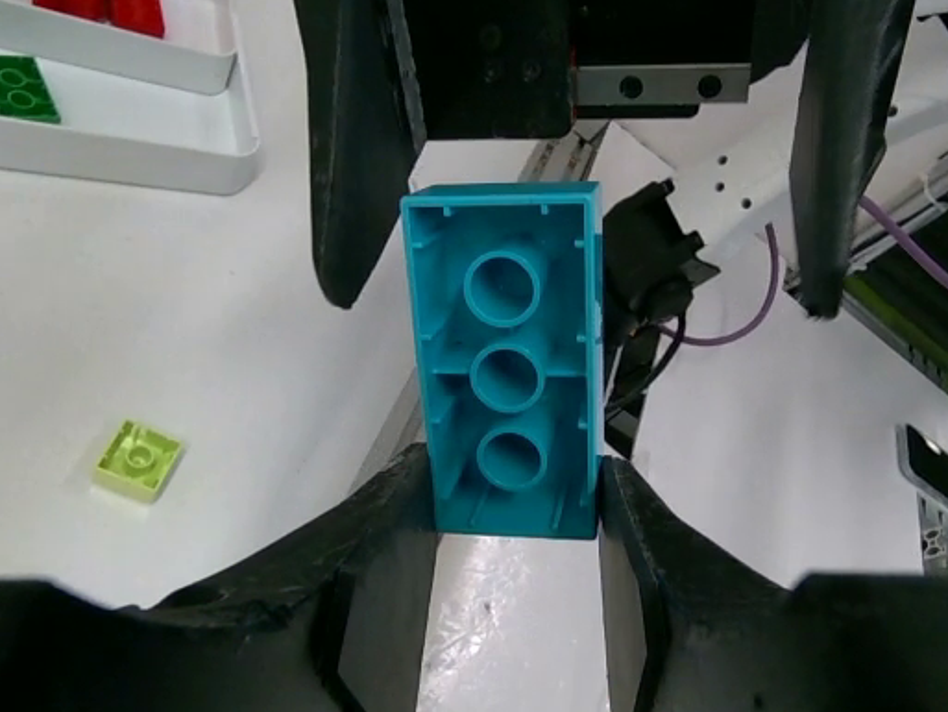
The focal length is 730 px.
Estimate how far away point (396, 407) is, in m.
0.503
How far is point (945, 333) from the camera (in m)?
3.263
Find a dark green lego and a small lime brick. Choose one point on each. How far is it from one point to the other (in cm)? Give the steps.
Dark green lego: at (12, 80), depth ≈ 43.2 cm
Small lime brick: at (133, 468), depth ≈ 37.3 cm
Offset in the image plane ≈ 25.1 cm
Depth offset = 43.2 − 37.3 = 5.9 cm
Straight-line distance = √(offset in the image plane² + depth offset²) = √(25.1² + 5.9²) = 25.8 cm
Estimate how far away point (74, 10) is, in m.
0.469
